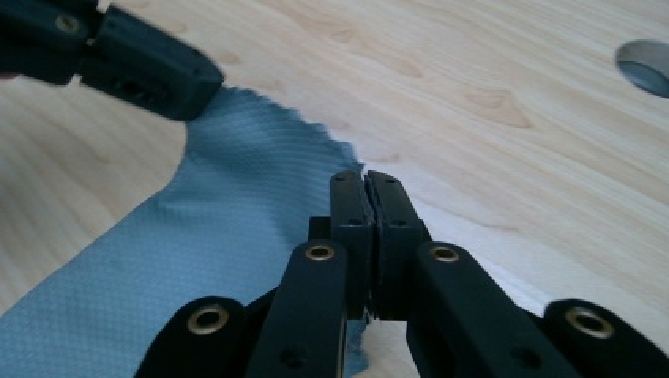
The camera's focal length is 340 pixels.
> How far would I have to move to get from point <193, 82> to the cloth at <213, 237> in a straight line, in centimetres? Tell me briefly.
approx 6.3 cm
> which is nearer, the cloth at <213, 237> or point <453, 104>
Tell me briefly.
the cloth at <213, 237>
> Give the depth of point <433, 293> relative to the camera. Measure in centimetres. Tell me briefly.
I'd say 6.3 cm.
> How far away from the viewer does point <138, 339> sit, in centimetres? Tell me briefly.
I'd estimate 13.7 cm.
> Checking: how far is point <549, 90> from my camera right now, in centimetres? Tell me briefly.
20.0 cm from the camera.
